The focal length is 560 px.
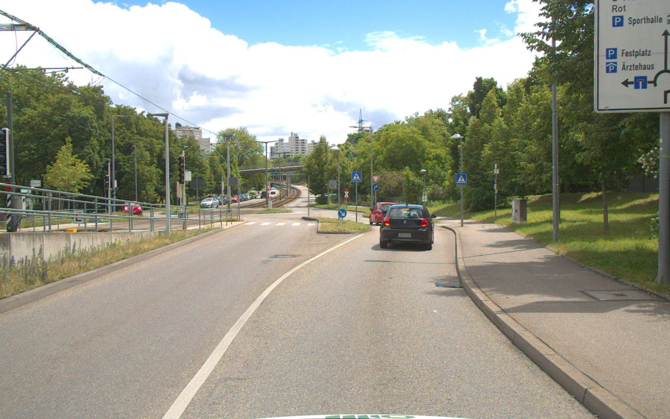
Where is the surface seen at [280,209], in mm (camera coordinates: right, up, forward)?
(-6884, -365, 64246)

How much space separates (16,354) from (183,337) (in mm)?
1669

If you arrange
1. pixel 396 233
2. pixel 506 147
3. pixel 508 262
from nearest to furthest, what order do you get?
pixel 508 262, pixel 396 233, pixel 506 147

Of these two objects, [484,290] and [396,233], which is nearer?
[484,290]

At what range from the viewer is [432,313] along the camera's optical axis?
7.98m

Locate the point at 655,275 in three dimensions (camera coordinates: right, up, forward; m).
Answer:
(5.25, -1.11, 9.38)

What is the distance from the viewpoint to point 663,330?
6291 mm

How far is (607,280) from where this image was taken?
967 cm

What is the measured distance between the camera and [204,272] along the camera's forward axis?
12.2 metres

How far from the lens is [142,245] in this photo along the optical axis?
16446 millimetres

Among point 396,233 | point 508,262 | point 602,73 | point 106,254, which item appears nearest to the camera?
point 602,73

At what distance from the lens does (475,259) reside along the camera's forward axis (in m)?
14.1

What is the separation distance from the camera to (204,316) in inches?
305

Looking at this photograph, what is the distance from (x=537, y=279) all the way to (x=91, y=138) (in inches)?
2496

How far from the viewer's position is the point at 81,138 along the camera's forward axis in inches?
2456

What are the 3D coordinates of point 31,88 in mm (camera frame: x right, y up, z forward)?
(-41449, 15085, 75595)

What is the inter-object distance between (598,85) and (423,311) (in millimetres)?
4569

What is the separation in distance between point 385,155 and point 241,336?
7216 centimetres

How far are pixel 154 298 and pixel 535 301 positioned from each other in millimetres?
5856

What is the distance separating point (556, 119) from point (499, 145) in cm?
2013

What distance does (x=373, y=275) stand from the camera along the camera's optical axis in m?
11.9

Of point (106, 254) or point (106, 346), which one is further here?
point (106, 254)
